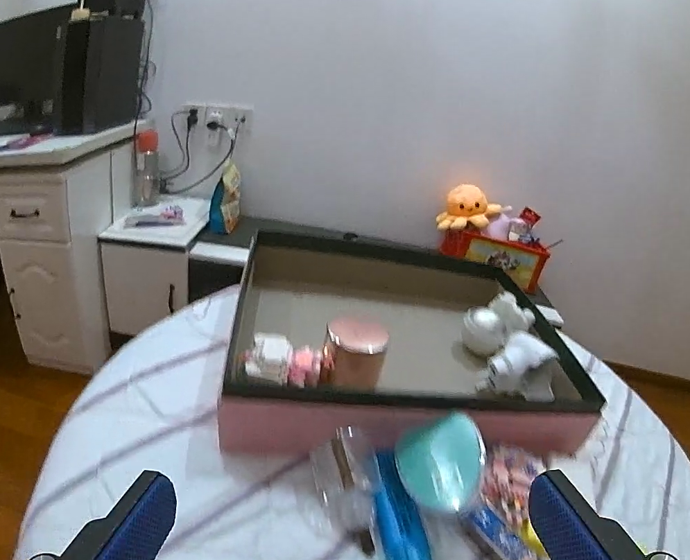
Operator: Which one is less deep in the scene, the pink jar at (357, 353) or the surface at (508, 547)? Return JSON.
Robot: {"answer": "surface at (508, 547)"}
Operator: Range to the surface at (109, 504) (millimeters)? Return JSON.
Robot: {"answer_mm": 189}
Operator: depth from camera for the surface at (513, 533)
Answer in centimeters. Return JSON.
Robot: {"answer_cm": 21.1}
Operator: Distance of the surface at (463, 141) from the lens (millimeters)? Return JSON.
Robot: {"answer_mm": 1391}
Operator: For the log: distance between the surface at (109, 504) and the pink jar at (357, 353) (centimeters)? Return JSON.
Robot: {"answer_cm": 18.6}
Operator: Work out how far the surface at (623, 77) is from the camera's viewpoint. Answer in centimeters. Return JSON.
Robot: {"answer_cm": 122.4}
